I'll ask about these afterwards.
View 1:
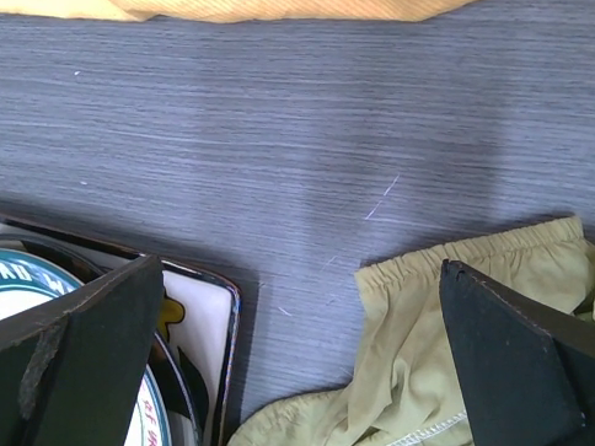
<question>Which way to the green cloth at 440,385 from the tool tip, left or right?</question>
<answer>Looks like right.</answer>
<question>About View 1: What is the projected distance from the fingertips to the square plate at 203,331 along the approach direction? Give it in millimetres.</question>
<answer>About 34 millimeters, forward only.</answer>
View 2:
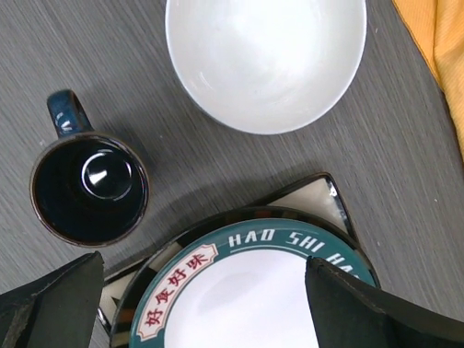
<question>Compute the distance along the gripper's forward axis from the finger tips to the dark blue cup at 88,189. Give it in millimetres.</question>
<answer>That'd be 92 millimeters.</answer>
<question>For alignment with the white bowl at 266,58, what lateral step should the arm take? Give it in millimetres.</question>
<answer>43 millimeters right.</answer>
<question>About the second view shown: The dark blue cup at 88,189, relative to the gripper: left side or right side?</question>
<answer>Left.</answer>
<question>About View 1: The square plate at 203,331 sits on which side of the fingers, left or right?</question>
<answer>Left!</answer>
